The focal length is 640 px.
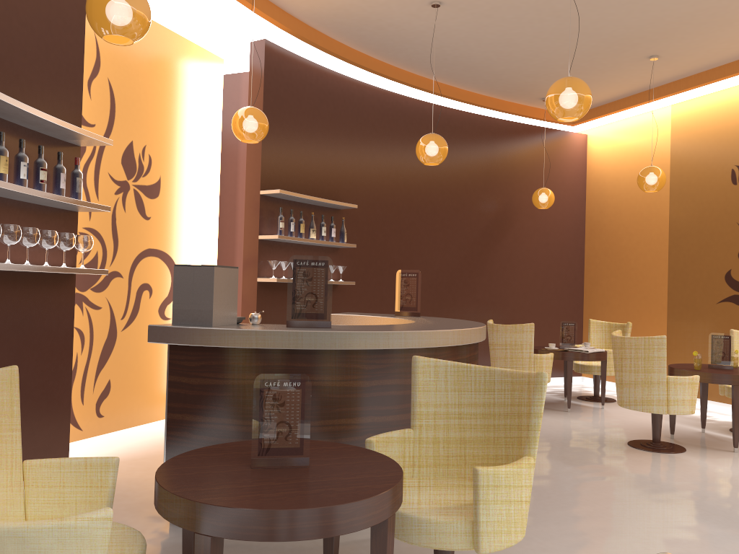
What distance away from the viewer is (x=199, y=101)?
21.8 ft

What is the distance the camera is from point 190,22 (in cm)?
624

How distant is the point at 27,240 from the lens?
366cm

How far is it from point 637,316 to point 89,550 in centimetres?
833

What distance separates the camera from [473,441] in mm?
2981

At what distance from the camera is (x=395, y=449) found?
9.63 feet

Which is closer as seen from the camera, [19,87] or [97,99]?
[19,87]

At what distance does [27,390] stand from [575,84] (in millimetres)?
3942

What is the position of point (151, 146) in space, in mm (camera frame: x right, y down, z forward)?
(-2054, -1226, 6022)

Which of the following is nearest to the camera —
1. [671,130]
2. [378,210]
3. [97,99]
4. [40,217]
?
[40,217]

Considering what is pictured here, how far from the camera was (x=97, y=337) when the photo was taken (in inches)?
216

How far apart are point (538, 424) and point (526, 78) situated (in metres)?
6.28

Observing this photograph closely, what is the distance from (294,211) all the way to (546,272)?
438 centimetres

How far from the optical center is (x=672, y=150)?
838 centimetres

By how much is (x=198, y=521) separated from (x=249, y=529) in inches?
6.7

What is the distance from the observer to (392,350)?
12.0ft

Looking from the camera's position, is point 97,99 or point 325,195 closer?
point 97,99

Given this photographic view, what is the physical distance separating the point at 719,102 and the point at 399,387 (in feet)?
21.1

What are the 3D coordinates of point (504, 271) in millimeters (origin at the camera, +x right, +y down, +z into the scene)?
(1923, -77, 9096)

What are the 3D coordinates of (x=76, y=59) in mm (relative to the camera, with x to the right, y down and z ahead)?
(-1960, -1453, 4275)

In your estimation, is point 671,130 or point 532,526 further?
point 671,130

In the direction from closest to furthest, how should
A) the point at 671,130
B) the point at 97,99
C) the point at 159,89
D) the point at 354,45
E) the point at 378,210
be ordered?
the point at 97,99 < the point at 159,89 < the point at 354,45 < the point at 378,210 < the point at 671,130

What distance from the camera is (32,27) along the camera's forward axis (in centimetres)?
388
